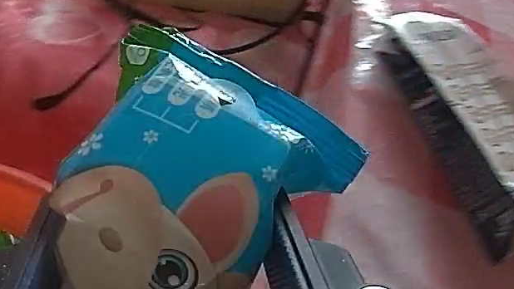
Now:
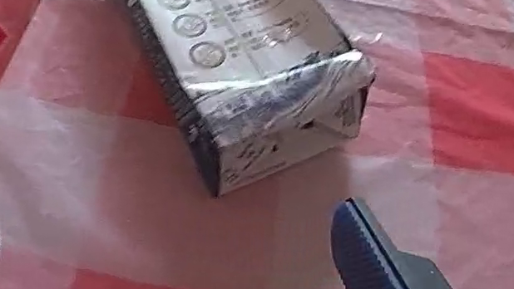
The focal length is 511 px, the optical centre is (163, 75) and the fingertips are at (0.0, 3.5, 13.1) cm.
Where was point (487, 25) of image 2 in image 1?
out of view
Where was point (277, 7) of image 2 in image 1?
out of view
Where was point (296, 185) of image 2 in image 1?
out of view
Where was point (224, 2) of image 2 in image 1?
[503, 122]
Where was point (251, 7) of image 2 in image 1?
out of view
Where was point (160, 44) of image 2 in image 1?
[478, 148]
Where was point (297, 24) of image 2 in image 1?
out of view
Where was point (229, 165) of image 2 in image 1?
out of view
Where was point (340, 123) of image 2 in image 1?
out of view
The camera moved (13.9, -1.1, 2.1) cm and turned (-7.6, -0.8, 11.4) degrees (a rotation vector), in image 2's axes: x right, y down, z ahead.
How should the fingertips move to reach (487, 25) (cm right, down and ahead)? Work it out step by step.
Same point in image 1: out of view, so can't triangulate
Estimated depth ~ 20.4 cm
Right of the camera ~ 15.2 cm
Down from the camera ~ -2.4 cm
From the fingertips = (right, down, depth) - fingertips = (15.2, -2.4, 20.4) - (0.0, 3.5, 13.1) = (15.2, -5.9, 7.3) cm
Between the fingers? no
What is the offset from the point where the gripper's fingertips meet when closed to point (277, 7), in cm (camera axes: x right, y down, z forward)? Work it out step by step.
Same point in image 1: out of view, so can't triangulate
Estimated depth ~ 16.9 cm
Right of the camera = (x - centre x) * depth / focal length = (277 - 163) * 16.9 / 511 = 3.8 cm
Down from the camera = (y - centre y) * depth / focal length = (7 - 75) * 16.9 / 511 = -2.2 cm
From the fingertips = (right, down, depth) - fingertips = (3.8, -2.2, 16.9) - (0.0, 3.5, 13.1) = (3.8, -5.7, 3.8) cm
Between the fingers? no
